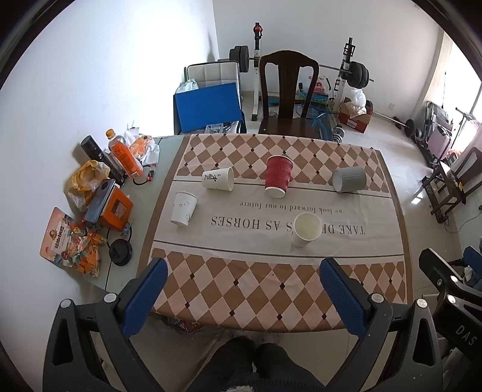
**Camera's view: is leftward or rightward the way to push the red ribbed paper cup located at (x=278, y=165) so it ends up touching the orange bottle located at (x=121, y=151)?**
leftward

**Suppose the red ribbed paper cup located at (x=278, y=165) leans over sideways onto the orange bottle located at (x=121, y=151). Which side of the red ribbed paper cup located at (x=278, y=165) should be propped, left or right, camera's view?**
left

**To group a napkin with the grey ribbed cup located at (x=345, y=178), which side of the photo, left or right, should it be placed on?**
right

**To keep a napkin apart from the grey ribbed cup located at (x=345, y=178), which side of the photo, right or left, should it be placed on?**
left

